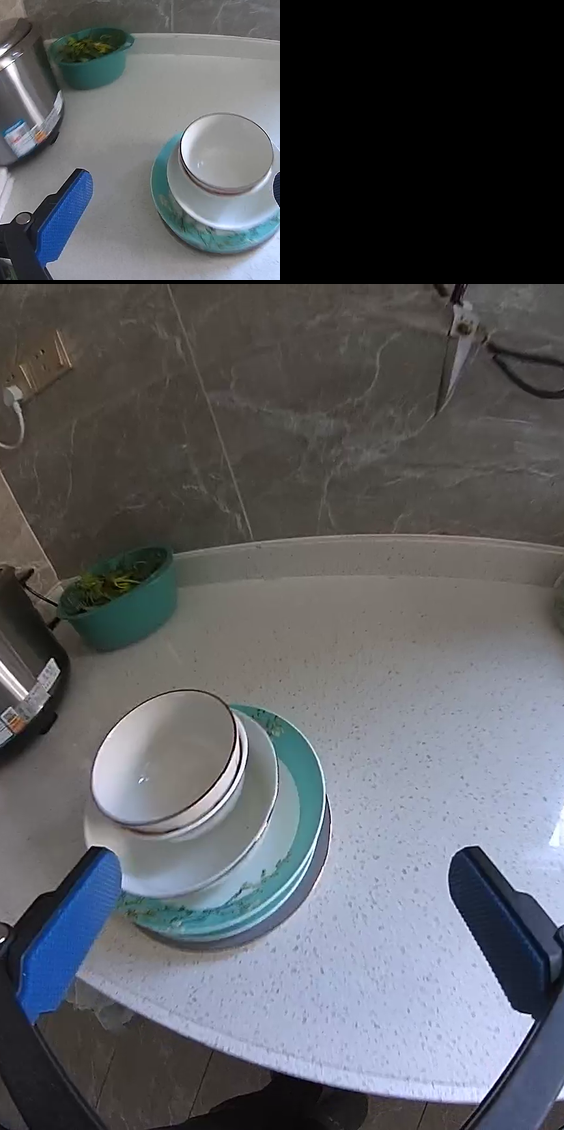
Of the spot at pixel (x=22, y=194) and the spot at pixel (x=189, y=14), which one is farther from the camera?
That would be the spot at pixel (x=189, y=14).
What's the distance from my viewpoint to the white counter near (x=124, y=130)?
Estimated at 411 mm.
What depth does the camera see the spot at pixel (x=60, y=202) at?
Looks like 95 mm.
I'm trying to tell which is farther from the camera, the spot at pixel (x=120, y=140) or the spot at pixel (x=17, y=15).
The spot at pixel (x=17, y=15) is more distant.
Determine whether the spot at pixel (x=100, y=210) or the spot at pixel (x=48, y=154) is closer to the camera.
The spot at pixel (x=100, y=210) is nearer.
